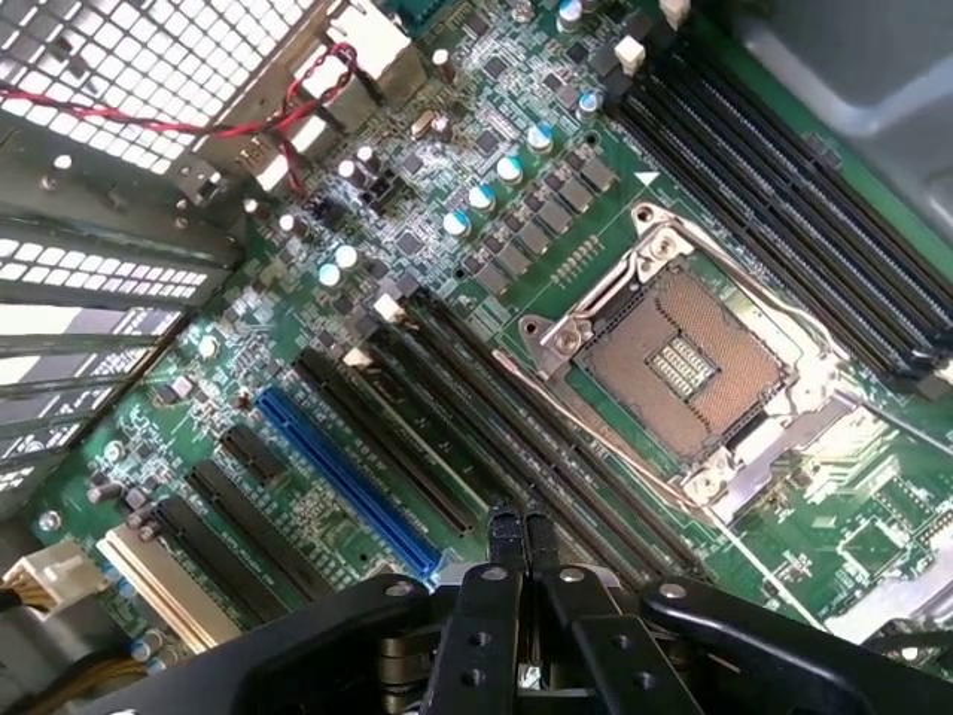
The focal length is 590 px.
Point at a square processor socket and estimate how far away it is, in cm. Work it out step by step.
Location: (676, 358)
Opposite edges: (624, 307), (743, 426)
Apparent size = √((743 − 624)² + (426 − 307)²) = 168 px
Actual size ≈ 5.8 cm
Distance from the camera = focal length × actual size / apparent size = 590 × 5.8 / 168 = 20.4 cm
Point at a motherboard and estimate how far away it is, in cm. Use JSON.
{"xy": [590, 294], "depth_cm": 20.4}
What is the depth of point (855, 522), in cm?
20.2
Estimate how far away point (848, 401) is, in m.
0.186
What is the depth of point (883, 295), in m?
0.195
